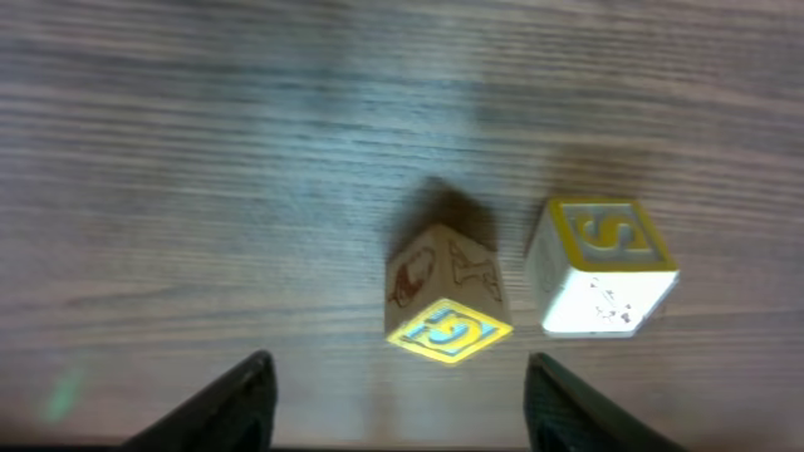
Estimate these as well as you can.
- Sideways move to line up with the cream number block at (601,270), please. Roughly is fine.
- Right 5 centimetres
- Distance of the yellow-faced block at (447,318) from the lens? Roughly is fine.
- ~12 centimetres
- Is the gripper going to be short of the cream number block at (601,270) even after moving 3.4 centimetres in the direction it points? Write 1 for yes and 0 for no.
- 0
- Left of the end effector or right of it, where's the yellow-faced block at (447,318)?
- Right
